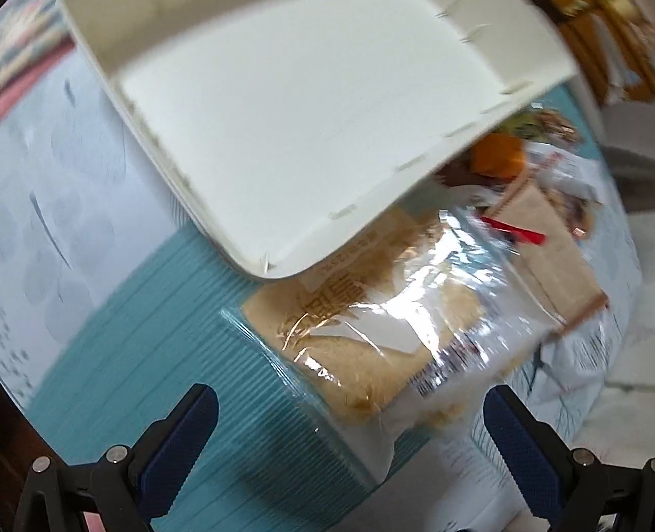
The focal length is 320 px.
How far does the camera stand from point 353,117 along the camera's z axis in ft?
0.694

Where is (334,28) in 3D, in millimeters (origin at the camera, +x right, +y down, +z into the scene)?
(2, -202, 213)

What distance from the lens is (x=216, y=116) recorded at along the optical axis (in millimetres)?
184

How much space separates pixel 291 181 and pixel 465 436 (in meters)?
0.248

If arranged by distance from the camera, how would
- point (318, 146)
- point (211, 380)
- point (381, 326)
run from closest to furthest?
point (381, 326) → point (211, 380) → point (318, 146)

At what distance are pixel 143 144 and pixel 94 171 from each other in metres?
0.041

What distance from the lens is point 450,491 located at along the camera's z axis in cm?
22.2

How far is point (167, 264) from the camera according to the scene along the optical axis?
6.83 inches

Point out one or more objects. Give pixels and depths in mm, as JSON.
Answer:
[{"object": "white tray", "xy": [308, 119], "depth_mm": 202}]

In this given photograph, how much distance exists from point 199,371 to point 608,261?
1.639ft

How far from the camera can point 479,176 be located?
21.2 centimetres

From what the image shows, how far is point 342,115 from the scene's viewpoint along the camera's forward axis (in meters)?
0.209

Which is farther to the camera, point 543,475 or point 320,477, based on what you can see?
point 320,477

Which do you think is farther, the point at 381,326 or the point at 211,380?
the point at 211,380

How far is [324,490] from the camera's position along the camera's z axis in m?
0.191

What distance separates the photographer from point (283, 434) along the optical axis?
18.6 cm

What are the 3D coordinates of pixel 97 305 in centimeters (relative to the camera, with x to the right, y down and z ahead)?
(-14.4, 2.0, 15.9)

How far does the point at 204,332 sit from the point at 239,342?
22mm
